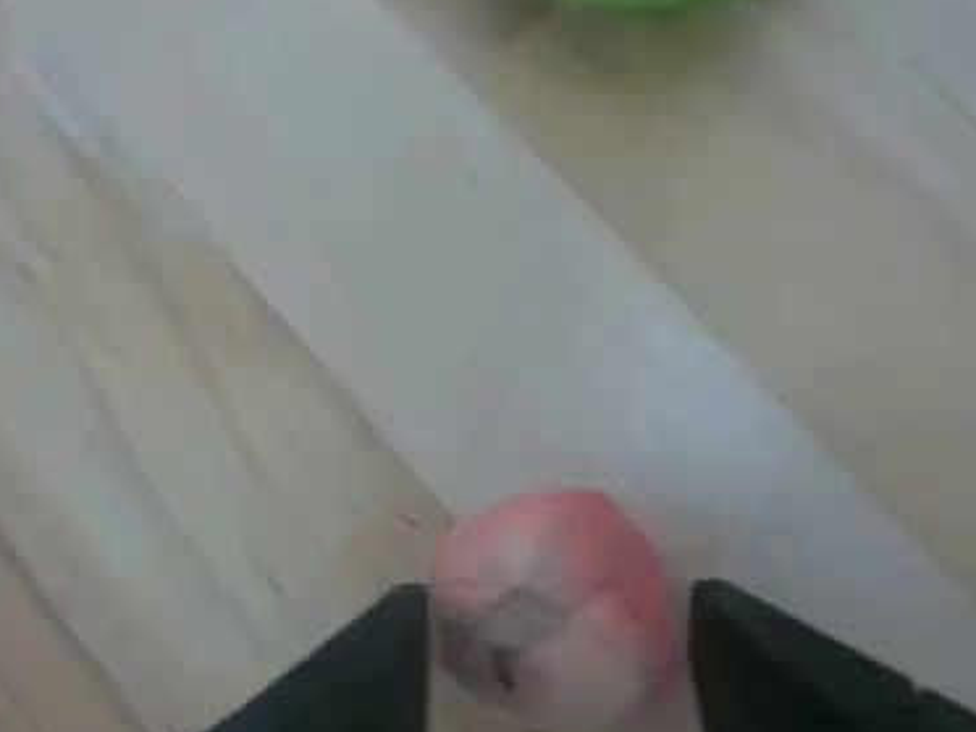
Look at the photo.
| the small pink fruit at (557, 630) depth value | 9.2 cm. |
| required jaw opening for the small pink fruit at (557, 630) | 2.6 cm. |
